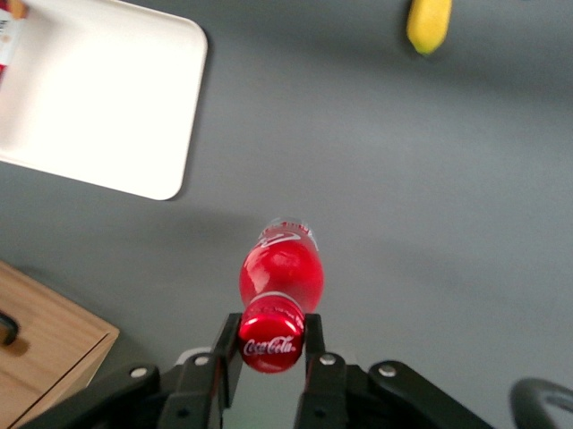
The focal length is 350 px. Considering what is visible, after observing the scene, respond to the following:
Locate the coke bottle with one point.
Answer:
(280, 273)

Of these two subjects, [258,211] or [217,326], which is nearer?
[258,211]

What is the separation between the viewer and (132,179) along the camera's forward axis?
0.531 meters

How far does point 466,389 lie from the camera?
1.957 ft

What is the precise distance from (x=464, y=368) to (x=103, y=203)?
660 millimetres

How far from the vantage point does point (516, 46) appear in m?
0.488

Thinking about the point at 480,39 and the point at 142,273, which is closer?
the point at 480,39

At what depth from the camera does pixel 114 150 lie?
0.523 m

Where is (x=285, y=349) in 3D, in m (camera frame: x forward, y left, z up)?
(0.135, 0.002, -0.053)

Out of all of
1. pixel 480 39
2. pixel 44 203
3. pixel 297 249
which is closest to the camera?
pixel 297 249

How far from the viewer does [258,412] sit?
610mm

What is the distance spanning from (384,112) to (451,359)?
0.430 m

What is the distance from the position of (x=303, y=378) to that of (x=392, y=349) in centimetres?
15.9

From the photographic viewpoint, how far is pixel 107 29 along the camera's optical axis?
491mm

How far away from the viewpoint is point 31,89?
507 millimetres

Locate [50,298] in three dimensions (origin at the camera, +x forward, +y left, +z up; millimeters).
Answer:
(559, 393, -138)

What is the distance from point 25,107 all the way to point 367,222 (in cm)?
54.7

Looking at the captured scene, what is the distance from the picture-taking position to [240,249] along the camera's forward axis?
1.811 ft
